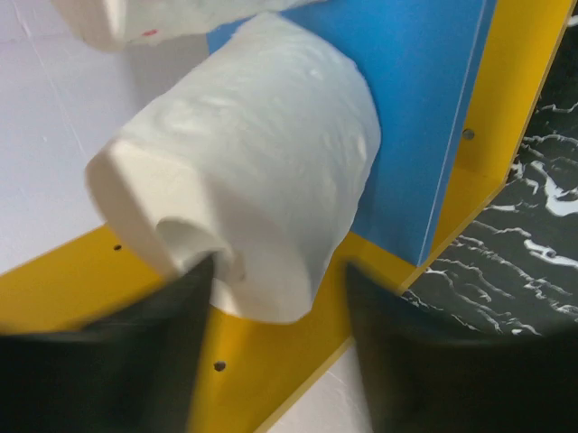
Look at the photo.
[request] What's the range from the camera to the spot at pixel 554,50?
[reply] About 230 millimeters.
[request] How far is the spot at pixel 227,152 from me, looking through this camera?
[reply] About 120 millimeters.
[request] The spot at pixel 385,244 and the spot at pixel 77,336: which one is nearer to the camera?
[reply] The spot at pixel 77,336.
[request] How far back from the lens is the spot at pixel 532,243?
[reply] About 305 millimeters.
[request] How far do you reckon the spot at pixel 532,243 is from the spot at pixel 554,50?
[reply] About 156 millimeters.
